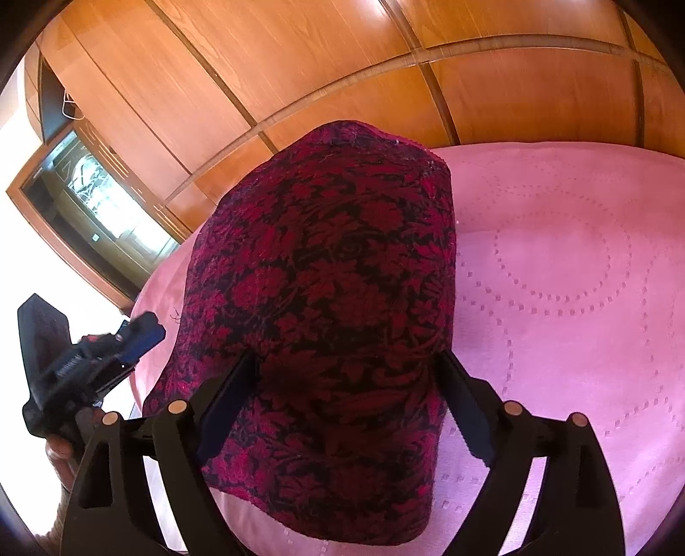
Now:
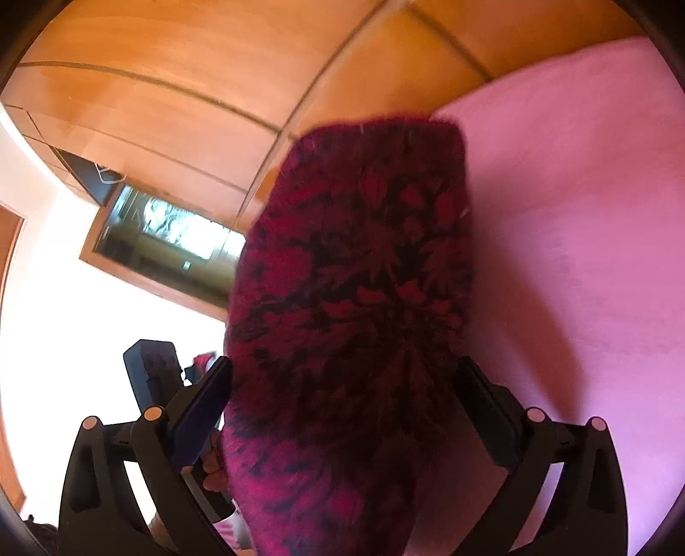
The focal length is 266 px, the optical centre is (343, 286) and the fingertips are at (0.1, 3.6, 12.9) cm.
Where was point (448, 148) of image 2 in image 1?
[445, 179]
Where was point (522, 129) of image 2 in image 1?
[481, 183]
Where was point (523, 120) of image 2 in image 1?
[483, 177]
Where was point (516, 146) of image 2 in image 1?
[474, 193]
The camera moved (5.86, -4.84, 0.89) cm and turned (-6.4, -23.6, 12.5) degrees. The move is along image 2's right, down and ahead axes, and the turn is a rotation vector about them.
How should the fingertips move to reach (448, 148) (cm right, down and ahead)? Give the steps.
Match in image 1: (445, 179)
Lens distortion: noticeable, but triangulation still works here
Without the rotation = (445, 179) rotated by (6.4, 23.6, -12.5) degrees = (574, 62)
Shift in x = 574 - 448 = 126 px
Pixels from centre = 574 - 343 = 231 px
Depth = (focal length * move right - pixels from centre * move ahead) / shift = (266 * 5.86 - 231 * 0.89) / 126 = (1558.76 - 205.59) / 126 = 1353.17 / 126 = 10.7 cm
Right of the camera ≈ 5.0 cm
Down from the camera ≈ -6.6 cm
Offset = (right, down, depth) - fingertips = (5.0, -6.6, 10.7) - (0.1, 3.6, 12.9) = (4.9, -10.2, -2.2) cm
Would closing now pinch that exact spot? no
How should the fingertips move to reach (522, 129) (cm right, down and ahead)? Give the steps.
Match in image 1: (481, 183)
Lens distortion: too large to triangulate
Depth ≈ 14.0 cm
Right of the camera ≈ 13.6 cm
Down from the camera ≈ -11.9 cm
Offset = (right, down, depth) - fingertips = (13.6, -11.9, 14.0) - (0.1, 3.6, 12.9) = (13.5, -15.5, 1.1) cm
Would closing now pinch that exact spot? no
